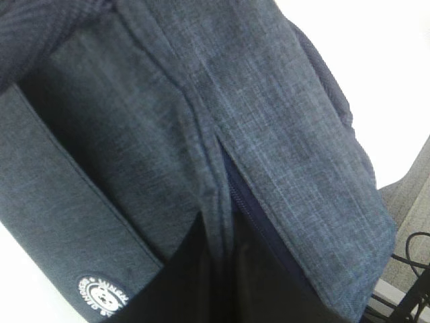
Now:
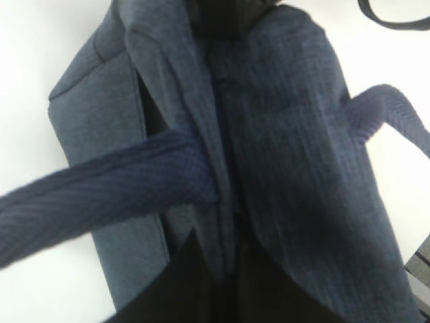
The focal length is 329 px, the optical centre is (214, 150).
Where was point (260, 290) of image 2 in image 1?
on the gripper
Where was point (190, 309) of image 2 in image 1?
on the gripper
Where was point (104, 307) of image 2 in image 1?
[31, 292]
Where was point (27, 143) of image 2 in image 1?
out of view
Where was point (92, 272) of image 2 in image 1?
[15, 254]
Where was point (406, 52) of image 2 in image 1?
[315, 31]
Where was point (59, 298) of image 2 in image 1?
out of view
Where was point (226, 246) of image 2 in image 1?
on the gripper
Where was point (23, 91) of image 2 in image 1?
out of view
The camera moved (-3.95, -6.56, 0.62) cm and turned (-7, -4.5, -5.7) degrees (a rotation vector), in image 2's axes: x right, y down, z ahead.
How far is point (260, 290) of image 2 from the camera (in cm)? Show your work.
In image 1: it moves with the camera, so can't triangulate
Depth ~ 7.2 cm
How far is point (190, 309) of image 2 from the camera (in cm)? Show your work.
In image 1: it moves with the camera, so can't triangulate
Depth ~ 6.5 cm
